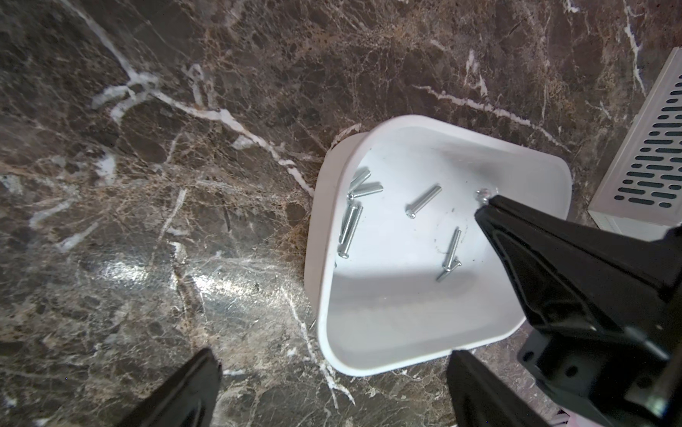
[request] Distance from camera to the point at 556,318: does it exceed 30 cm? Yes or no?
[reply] No
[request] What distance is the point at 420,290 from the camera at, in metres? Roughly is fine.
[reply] 0.27
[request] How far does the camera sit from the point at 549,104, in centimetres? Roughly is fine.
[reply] 30
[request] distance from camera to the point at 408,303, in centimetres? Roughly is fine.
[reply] 25
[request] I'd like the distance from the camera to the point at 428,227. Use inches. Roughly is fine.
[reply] 10
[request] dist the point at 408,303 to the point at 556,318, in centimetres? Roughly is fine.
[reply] 12
